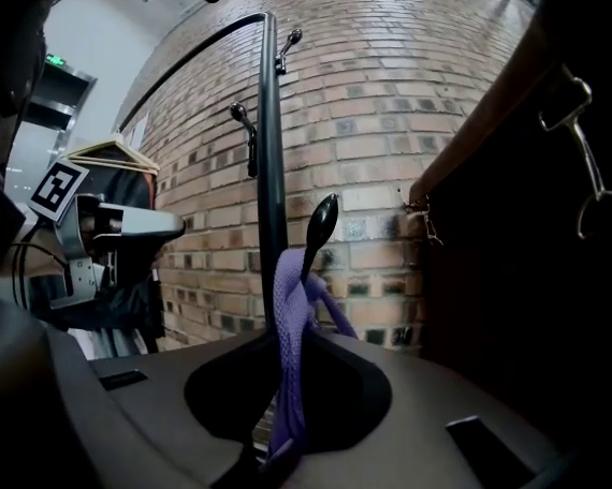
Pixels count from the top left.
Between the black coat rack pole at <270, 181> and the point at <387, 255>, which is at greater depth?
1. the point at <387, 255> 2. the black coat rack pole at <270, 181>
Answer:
1
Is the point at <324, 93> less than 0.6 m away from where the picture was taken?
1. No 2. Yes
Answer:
2
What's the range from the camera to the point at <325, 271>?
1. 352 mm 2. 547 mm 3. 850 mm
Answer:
1
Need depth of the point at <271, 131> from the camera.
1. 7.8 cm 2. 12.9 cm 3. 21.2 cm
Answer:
2
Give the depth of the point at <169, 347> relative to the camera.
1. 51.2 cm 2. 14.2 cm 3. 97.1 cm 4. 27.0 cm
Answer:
1
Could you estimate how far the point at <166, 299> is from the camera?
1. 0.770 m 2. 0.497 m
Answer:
2
